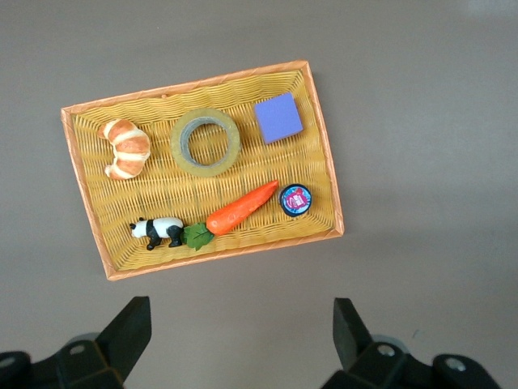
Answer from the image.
[request] If the brown-and-white striped bread roll @ (130, 141) were shoved to the left across the picture, would it head toward the edge or the middle?
[reply] The edge
[request] Rotating the image by a half turn, which half holds the brown-and-white striped bread roll @ (130, 141), right or left?
[reply] Right
